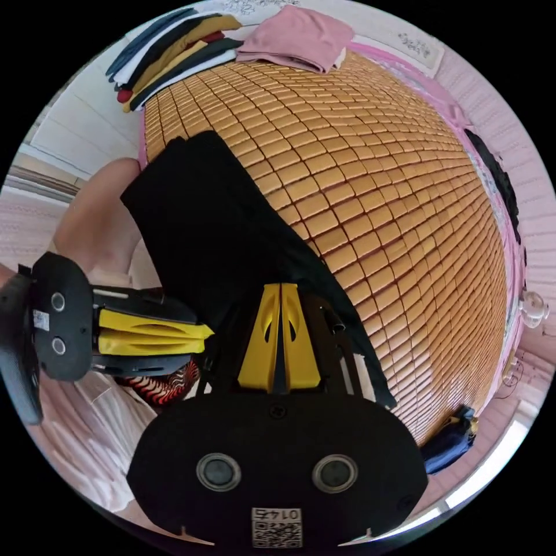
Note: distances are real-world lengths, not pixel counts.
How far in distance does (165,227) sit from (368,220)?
0.834 feet

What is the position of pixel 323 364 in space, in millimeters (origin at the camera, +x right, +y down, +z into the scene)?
(19, 34, 63)

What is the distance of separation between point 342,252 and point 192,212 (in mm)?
182

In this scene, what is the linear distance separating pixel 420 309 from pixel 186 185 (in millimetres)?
363

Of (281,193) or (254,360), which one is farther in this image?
(281,193)

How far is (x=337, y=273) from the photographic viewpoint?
0.177 meters

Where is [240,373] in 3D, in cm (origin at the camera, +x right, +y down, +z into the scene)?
(-1.6, 3.7, 6.0)

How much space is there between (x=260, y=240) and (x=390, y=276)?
16.6 centimetres

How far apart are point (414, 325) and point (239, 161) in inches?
12.76

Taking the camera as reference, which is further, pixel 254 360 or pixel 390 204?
pixel 390 204

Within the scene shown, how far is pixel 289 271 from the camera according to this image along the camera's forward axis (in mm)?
171

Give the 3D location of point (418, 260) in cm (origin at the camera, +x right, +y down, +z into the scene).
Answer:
(20.0, -3.3, 18.0)

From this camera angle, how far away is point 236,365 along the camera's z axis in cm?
6.3

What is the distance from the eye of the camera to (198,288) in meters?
0.174

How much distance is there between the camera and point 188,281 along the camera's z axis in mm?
174

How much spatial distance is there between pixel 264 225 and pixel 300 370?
0.483 feet

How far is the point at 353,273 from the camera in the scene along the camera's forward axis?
6.97 inches

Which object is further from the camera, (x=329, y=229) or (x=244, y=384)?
(x=329, y=229)

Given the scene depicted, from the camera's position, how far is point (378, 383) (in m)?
0.181

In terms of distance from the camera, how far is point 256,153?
0.547ft

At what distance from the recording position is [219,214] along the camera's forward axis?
16.7 centimetres
